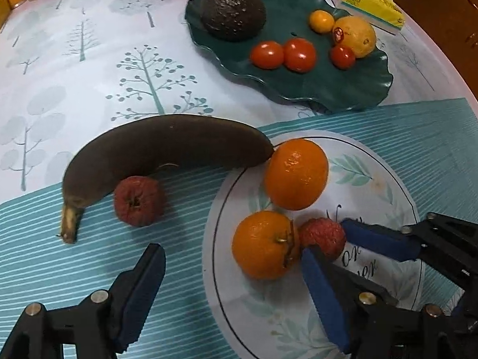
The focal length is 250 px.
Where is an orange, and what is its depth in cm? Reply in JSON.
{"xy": [295, 180], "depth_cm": 13.4}
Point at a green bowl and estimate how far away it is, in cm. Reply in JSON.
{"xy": [361, 87], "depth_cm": 21.5}
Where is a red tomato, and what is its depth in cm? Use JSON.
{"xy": [299, 50], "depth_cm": 19.1}
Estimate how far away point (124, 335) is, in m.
0.060
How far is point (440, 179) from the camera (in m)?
0.209
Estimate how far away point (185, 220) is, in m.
0.155
